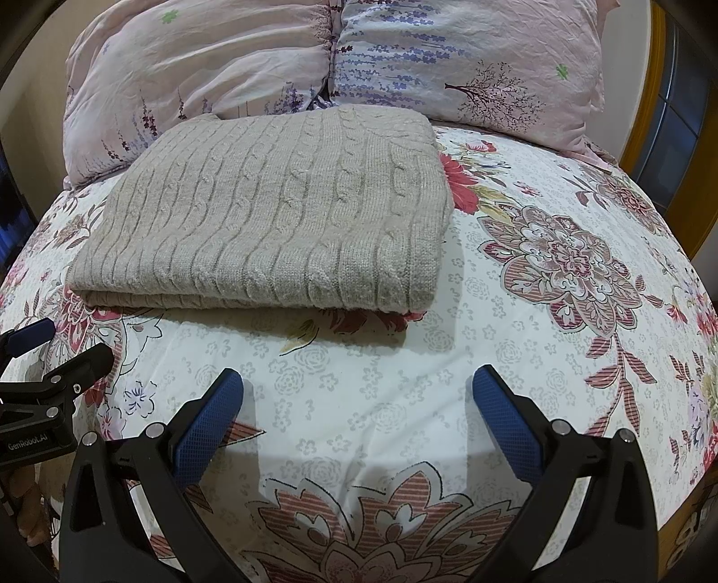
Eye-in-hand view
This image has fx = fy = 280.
The z-distance from the camera to pixel (446, 523) is seven centimetres.
From the viewpoint of this photo, pixel (185, 161) is fourteen centimetres away.
The range from the camera to pixel (271, 213) is thirteen centimetres.
